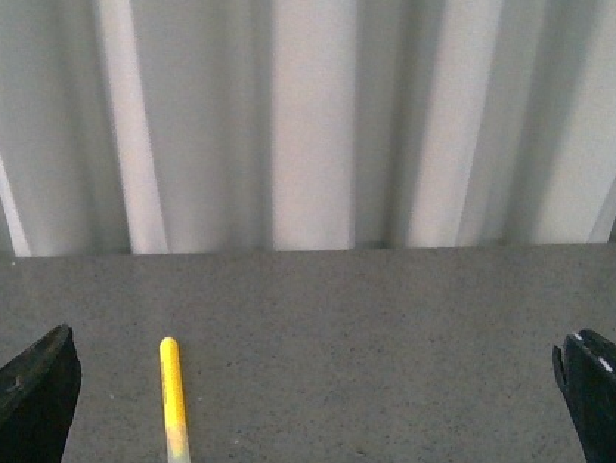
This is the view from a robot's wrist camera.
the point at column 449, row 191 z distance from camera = 65.7 centimetres
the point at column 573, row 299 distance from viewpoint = 60.7 centimetres
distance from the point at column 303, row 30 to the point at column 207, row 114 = 13.1 centimetres
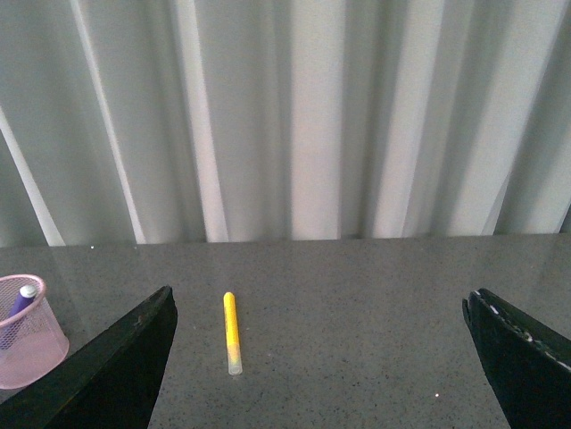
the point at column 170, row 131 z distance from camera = 60.5 centimetres
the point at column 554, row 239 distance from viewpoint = 66.6 centimetres
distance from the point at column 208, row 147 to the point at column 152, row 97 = 11.7 centimetres
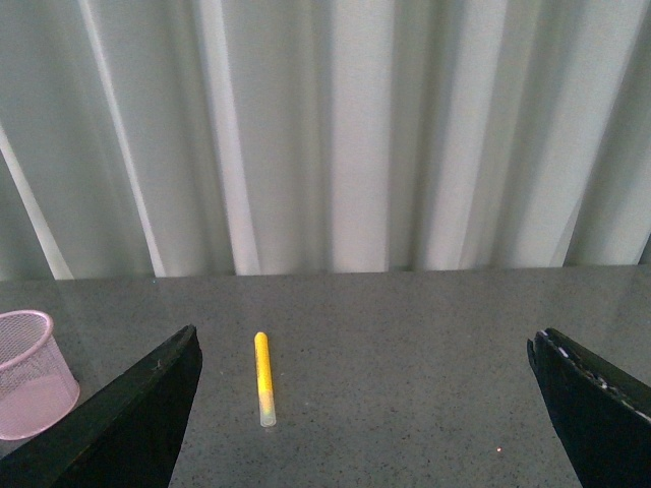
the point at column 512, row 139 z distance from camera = 60.9 centimetres
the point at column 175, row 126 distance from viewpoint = 57.1 centimetres
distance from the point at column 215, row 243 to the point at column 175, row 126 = 20.6 centimetres
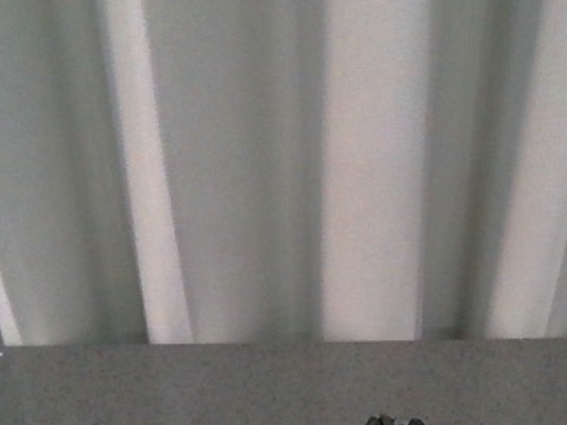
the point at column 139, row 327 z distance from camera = 68.3 centimetres
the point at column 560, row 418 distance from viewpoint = 53.0 centimetres
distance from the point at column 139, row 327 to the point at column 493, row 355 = 33.7 centimetres
